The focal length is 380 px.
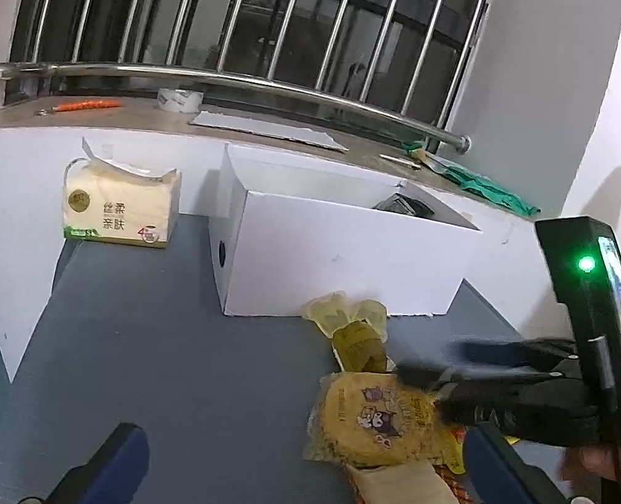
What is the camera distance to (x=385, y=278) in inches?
15.10

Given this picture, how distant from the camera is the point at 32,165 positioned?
0.432 metres

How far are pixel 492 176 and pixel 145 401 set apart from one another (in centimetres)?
100.2

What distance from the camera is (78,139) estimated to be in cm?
44.1

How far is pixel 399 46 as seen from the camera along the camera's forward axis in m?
0.953

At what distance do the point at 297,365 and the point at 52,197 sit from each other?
436 mm

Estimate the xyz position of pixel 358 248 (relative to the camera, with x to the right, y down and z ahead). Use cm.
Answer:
(4.4, -0.4, 35.1)

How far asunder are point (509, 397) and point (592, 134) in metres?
0.807

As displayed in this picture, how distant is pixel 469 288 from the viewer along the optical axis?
0.567 m

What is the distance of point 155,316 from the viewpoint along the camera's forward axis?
0.306 m

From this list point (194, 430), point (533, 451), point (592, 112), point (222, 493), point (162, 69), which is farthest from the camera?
point (162, 69)

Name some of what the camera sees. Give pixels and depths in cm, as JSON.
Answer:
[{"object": "beige wrapped snack", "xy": [403, 499], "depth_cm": 18.6}, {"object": "grey table", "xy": [193, 382], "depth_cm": 25.1}, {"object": "round yellow cracker packet", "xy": [372, 422], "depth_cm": 23.2}, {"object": "tissue pack", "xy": [118, 208], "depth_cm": 38.2}]

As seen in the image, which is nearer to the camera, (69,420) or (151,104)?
(69,420)

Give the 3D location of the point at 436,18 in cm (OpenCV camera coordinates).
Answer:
(34.0, -66.4, 87.2)

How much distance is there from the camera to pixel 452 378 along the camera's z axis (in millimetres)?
201

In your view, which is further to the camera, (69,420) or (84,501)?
(69,420)

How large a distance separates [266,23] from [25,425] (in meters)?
0.982

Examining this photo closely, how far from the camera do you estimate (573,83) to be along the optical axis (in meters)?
0.688
